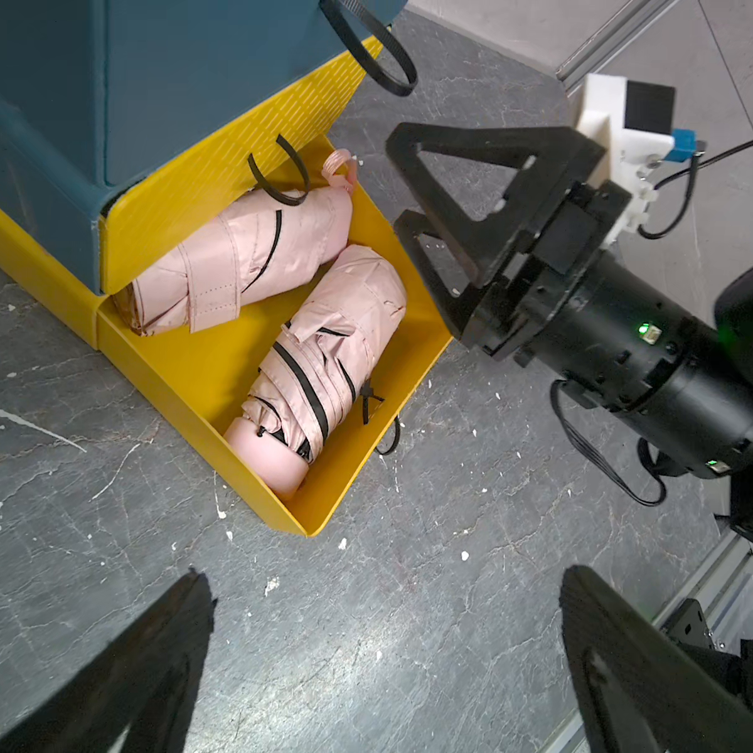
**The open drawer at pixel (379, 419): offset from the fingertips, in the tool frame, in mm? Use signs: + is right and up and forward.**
[-5, -66, 164]

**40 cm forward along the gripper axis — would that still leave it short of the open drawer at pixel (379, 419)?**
no

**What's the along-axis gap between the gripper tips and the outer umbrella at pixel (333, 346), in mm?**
184

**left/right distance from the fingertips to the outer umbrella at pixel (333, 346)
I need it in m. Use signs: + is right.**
-0.034

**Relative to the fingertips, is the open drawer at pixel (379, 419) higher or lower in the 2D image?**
higher

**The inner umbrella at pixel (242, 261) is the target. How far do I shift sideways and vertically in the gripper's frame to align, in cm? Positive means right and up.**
[-7.9, 2.8]

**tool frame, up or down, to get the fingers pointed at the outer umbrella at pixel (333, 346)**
down

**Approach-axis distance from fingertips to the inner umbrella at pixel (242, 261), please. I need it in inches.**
6.6

